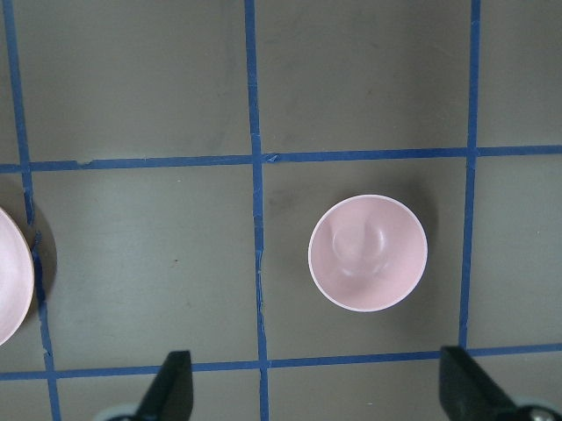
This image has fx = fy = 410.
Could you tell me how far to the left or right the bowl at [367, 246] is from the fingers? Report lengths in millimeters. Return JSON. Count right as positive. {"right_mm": 79}
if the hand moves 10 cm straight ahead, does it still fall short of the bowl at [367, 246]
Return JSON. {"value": true}
